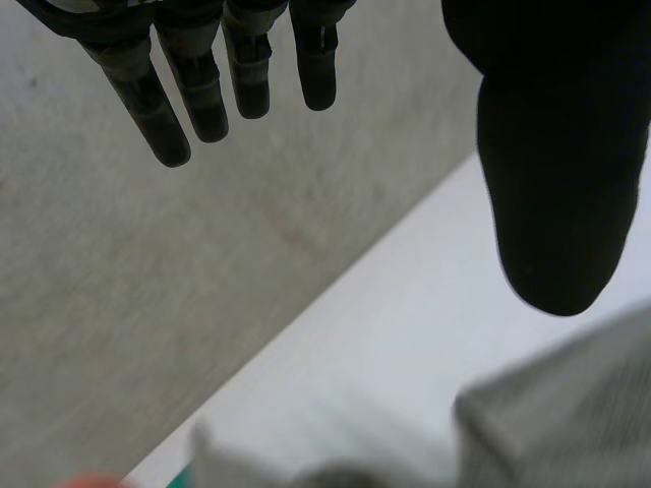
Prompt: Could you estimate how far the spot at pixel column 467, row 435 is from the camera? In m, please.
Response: 0.287 m

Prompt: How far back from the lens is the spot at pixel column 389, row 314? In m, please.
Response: 0.493 m

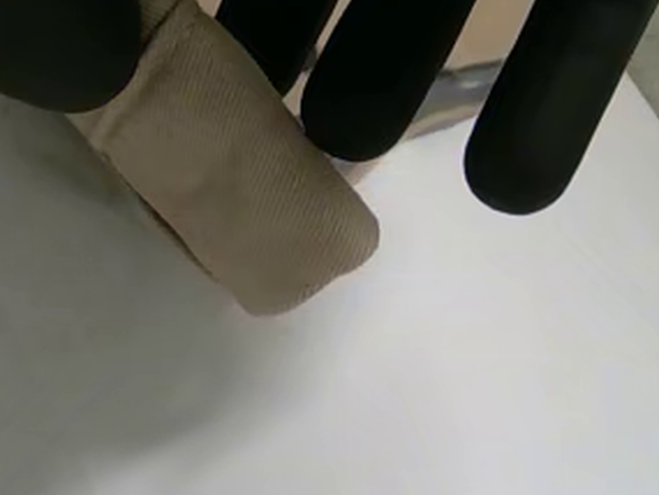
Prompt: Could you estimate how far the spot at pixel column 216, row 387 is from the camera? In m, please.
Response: 0.194 m

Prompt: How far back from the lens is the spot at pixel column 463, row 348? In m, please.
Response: 0.271 m

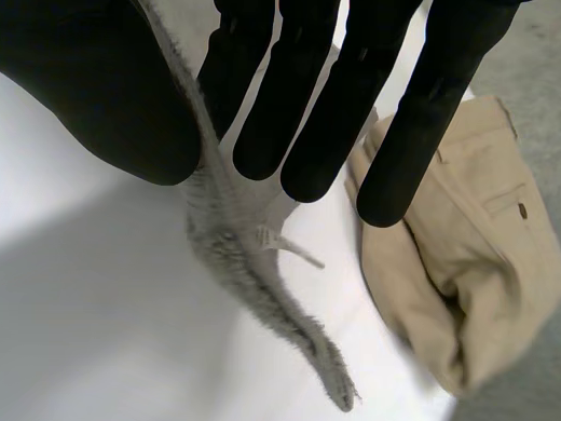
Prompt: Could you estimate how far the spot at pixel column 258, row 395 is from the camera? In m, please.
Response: 0.263 m

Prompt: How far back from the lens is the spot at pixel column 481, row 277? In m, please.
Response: 0.337 m

